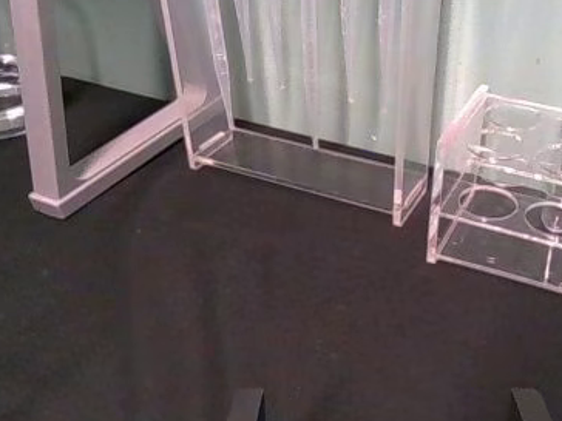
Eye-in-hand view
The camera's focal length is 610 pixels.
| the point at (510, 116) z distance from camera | 34.1 centimetres |
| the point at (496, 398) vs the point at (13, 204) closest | the point at (496, 398) |
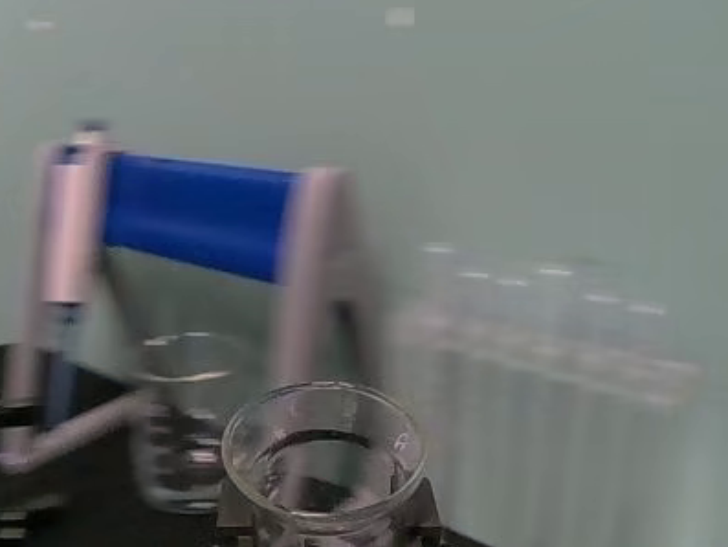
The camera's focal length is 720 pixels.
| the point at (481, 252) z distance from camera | 47.1 centimetres |
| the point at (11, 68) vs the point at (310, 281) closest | the point at (310, 281) |
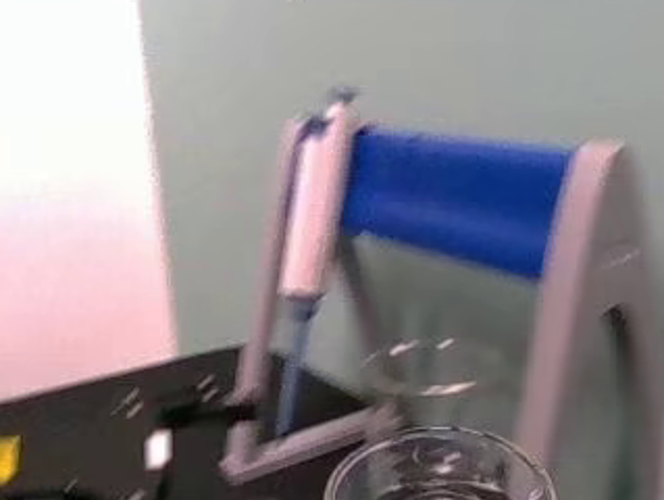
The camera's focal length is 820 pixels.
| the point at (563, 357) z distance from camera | 38.4 centimetres |
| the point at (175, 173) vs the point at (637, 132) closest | the point at (637, 132) |
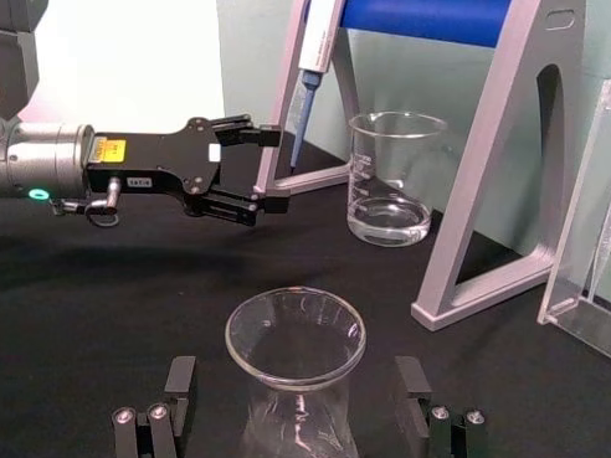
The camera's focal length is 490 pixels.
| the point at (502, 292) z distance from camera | 41.0 centimetres |
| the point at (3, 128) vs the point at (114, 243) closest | the point at (3, 128) |
